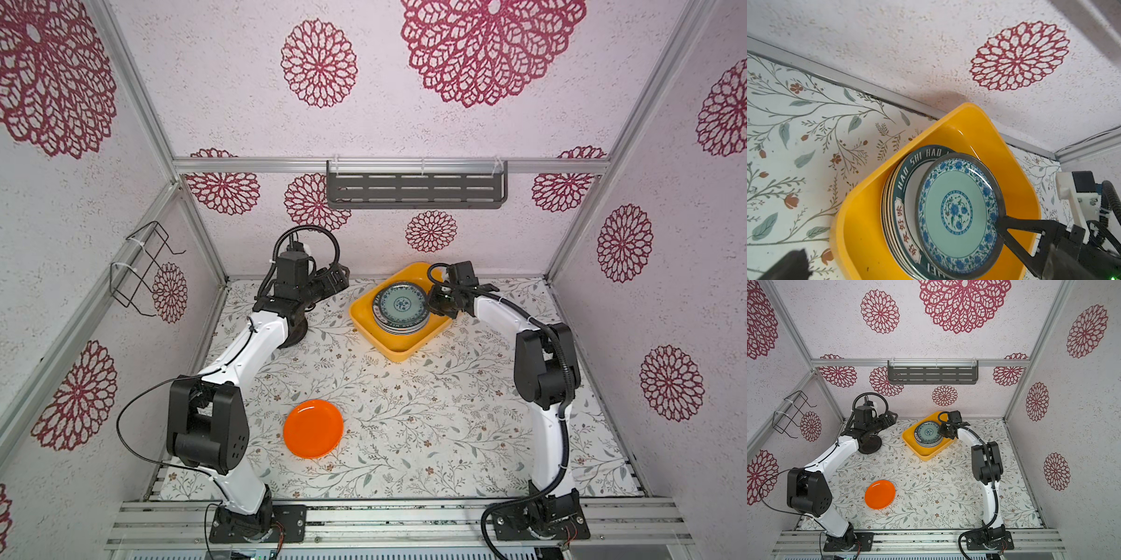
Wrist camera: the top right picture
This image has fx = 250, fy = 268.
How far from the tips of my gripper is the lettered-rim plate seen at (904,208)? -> 9.6 in
